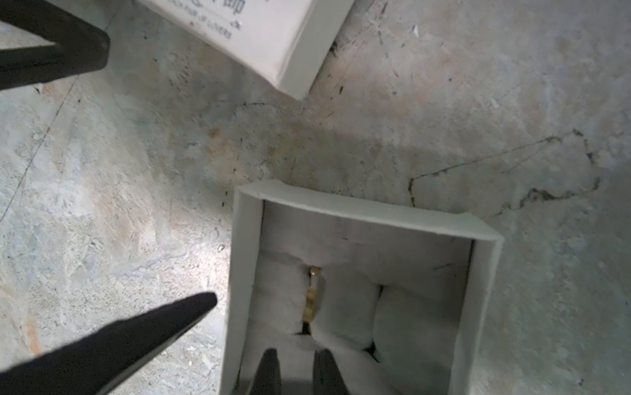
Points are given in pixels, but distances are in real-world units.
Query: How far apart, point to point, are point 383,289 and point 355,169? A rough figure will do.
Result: Approx. 4 centimeters.
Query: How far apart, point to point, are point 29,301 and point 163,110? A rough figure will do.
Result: Approx. 12 centimeters.
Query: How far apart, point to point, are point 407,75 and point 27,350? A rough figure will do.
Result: Approx. 22 centimeters.
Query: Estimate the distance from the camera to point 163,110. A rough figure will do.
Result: Approx. 14 centimeters.
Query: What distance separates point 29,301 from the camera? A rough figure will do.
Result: Approx. 17 centimeters.
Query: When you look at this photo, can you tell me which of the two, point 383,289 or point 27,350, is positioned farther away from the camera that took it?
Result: Point 27,350.
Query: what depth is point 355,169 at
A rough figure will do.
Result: Approx. 13 centimeters.
